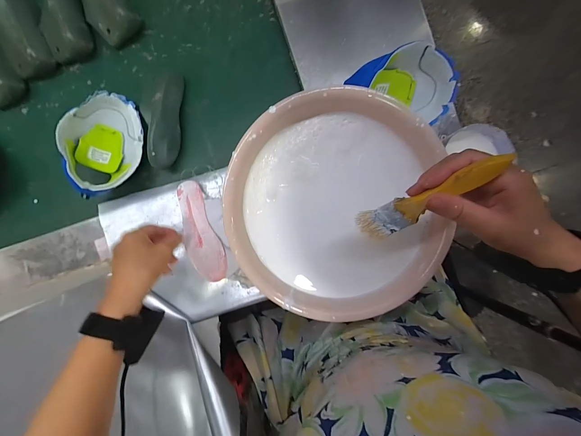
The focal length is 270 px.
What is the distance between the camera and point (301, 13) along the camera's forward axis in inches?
19.01

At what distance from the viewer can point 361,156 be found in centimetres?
39.1

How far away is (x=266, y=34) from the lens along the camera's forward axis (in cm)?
50.3

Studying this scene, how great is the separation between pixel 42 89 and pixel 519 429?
0.852m

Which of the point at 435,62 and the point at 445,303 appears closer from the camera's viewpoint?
the point at 435,62

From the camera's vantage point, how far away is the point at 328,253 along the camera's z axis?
0.411 meters

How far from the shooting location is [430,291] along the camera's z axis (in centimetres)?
49.3

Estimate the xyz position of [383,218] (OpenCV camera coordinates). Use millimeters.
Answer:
(106, 1, 301)

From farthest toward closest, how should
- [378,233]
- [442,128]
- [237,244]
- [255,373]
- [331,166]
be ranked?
[255,373] > [442,128] > [331,166] > [237,244] > [378,233]

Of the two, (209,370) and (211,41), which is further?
(211,41)

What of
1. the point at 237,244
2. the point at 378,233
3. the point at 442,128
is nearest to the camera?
the point at 378,233

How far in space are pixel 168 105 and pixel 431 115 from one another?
1.500ft

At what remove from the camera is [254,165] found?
1.301 ft

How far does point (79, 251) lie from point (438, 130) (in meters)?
0.690

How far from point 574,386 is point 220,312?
1816 mm

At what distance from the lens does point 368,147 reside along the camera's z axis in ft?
1.267

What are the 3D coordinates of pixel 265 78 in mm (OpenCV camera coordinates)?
(-46, -264, 503)

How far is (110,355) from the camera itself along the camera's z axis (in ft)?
0.920

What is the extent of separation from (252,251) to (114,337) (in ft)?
0.611

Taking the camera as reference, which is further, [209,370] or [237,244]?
[209,370]

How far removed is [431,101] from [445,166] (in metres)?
0.286

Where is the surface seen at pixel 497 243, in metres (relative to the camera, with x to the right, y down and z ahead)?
(0.196, 0.024, 0.252)

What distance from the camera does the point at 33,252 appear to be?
50.0cm
